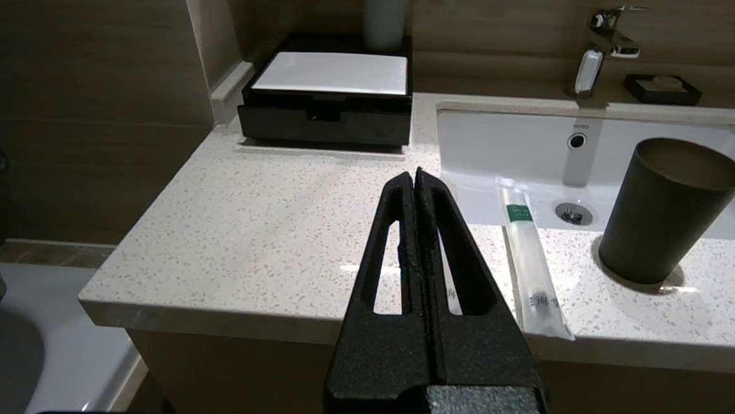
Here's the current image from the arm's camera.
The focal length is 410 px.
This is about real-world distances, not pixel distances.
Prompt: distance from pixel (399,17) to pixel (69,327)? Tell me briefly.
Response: approx 66.5 cm

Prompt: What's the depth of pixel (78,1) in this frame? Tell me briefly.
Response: 49.8 cm from the camera.

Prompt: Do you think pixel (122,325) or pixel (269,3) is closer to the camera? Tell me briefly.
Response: The closer one is pixel (122,325).

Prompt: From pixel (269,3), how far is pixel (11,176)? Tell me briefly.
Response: Looks like 51.1 cm.

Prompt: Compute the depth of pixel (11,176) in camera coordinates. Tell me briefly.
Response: It's 68.8 cm away.

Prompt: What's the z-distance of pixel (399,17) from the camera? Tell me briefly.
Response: Approximately 62.3 cm.

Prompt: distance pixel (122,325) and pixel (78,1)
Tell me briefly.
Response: Somewhere around 39.3 cm.

